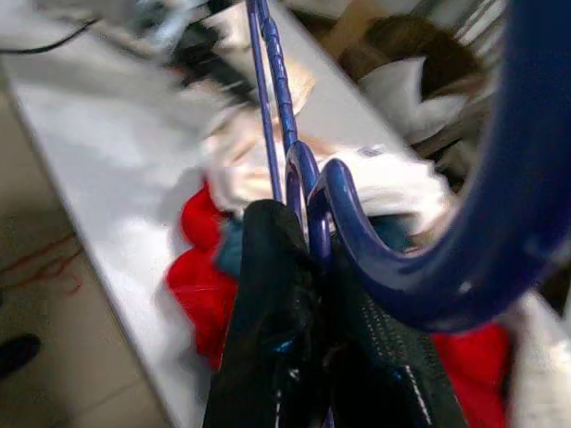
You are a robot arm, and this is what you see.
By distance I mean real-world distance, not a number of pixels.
- Please give distance of the spot at pixel (201, 192) from the spot at pixel (505, 321).
- 0.329 metres
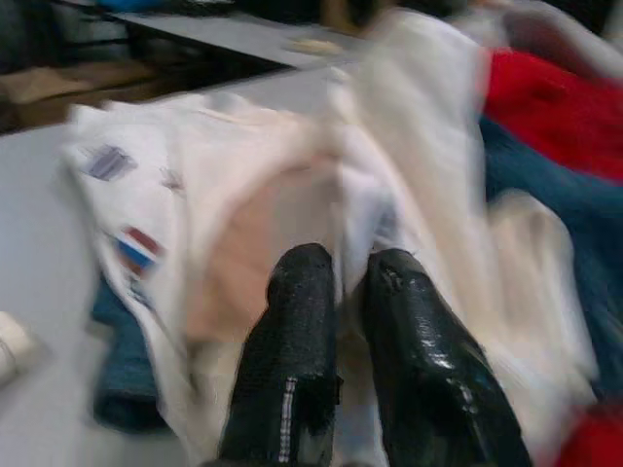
- Please give distance of the spot at pixel (120, 418) from the spot at pixel (246, 135).
- 0.273 metres
